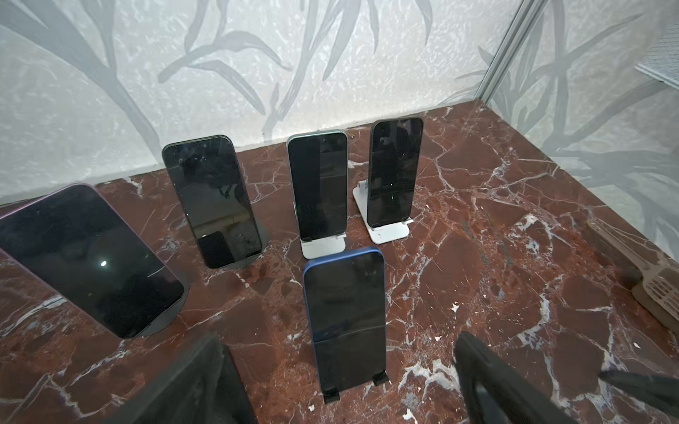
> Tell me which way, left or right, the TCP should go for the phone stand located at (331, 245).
Left.
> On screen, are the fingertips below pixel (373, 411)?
No.
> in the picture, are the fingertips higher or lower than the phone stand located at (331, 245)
Lower.
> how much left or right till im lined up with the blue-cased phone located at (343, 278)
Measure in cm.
0.4 cm to the right.
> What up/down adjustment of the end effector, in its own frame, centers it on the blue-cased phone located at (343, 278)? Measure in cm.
5.0 cm down.
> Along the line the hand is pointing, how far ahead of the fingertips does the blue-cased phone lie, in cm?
9.2 cm.
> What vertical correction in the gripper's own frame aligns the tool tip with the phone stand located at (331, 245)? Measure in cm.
12.1 cm down.
